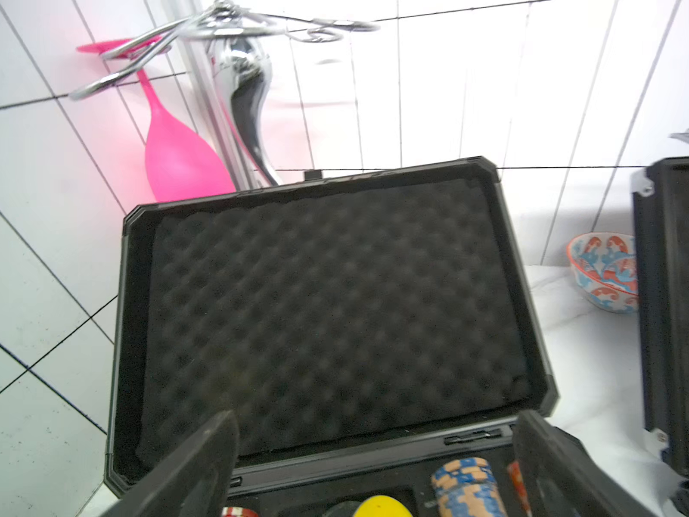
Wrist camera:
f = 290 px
1. does the surface at <246, 57> sit closer to the lens than the surface at <524, 137> does
yes
2. Depth-wise, which is further back, the surface at <163, 37> or the surface at <237, 499>?
surface at <163, 37>
3. Quick one: depth of the surface at <628, 85>? In centimeters, please.
29.3
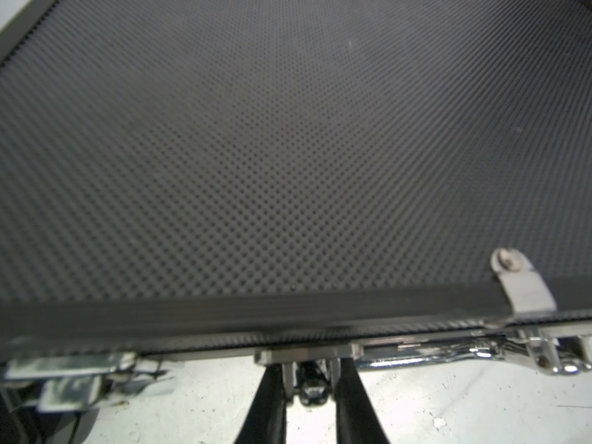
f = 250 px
4. Quick one: depth of the surface at <442, 147>? In centimeters, please.
6.1
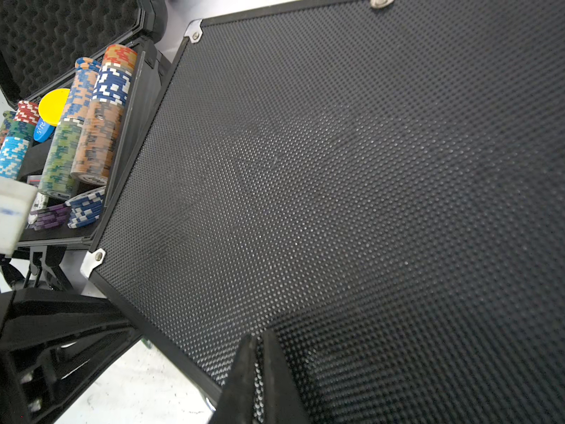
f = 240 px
5. Quick one: depth of the surface at <452, 170>? In centimeters, please.
9.2
